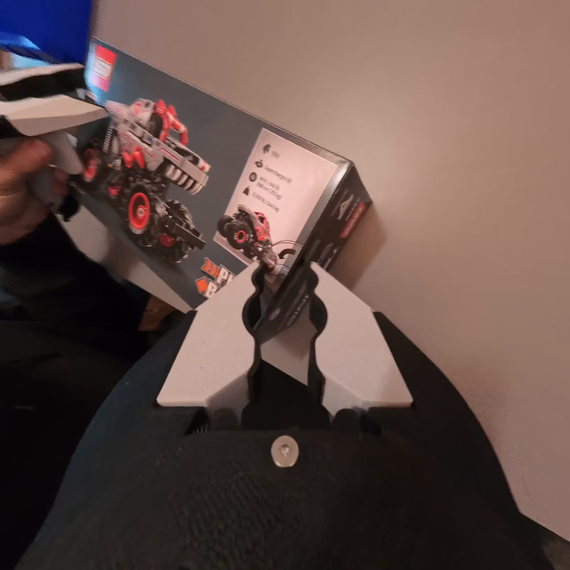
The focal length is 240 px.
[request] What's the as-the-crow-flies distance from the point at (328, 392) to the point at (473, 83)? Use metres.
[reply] The distance separating the point at (328, 392) and the point at (473, 83) is roughly 0.23 m.
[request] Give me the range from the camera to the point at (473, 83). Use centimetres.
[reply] The point at (473, 83) has a depth from the camera of 17 cm.
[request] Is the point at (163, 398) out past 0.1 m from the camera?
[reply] no
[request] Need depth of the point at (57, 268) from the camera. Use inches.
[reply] Along the camera's viewing axis, the point at (57, 268) is 12 in out.
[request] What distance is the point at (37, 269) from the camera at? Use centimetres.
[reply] The point at (37, 269) lies at roughly 30 cm from the camera.
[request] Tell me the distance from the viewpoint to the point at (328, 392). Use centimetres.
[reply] From the lens, the point at (328, 392) is about 7 cm away.
